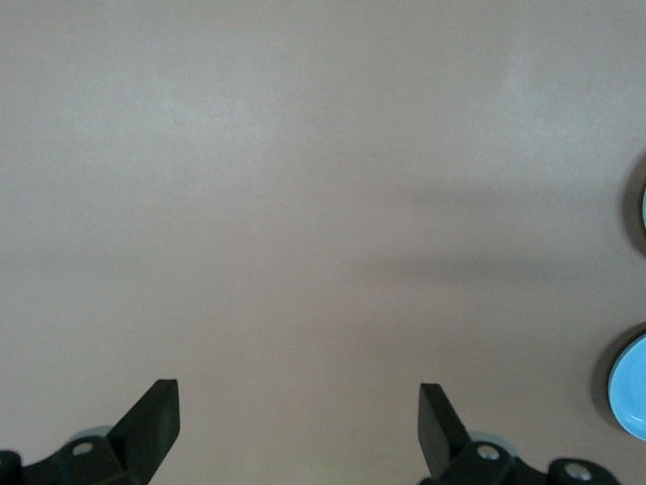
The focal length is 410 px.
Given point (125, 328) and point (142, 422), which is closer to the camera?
point (142, 422)

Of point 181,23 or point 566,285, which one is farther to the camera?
point 566,285

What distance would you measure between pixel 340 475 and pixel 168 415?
0.615 meters

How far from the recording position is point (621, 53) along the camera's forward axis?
52.3 cm

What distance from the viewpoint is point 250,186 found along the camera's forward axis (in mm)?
567

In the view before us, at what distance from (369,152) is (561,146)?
0.259m

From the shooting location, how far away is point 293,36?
0.527 meters

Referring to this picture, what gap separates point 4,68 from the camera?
54.2 cm

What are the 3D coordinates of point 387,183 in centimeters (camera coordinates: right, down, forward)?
(8.9, -8.1, 56.2)

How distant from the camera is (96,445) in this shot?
0.106m

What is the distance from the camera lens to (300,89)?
54.0 cm

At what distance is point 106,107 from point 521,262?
0.614 meters

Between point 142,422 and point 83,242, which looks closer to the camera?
point 142,422

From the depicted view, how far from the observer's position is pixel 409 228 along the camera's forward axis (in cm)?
57.4

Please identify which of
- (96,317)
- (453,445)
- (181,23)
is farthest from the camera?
(96,317)

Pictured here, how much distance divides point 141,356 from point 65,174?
0.943 feet

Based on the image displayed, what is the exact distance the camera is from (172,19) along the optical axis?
526 mm

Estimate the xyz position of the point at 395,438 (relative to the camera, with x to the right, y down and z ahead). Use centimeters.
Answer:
(11.5, 31.3, 64.3)

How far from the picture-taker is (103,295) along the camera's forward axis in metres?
0.604

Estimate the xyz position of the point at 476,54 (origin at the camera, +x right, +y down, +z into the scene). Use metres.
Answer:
(0.198, -0.244, 0.526)

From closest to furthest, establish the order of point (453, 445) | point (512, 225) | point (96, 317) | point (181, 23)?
point (453, 445), point (181, 23), point (512, 225), point (96, 317)

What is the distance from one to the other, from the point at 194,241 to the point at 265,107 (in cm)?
21.2

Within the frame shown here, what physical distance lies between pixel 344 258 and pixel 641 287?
0.435 m
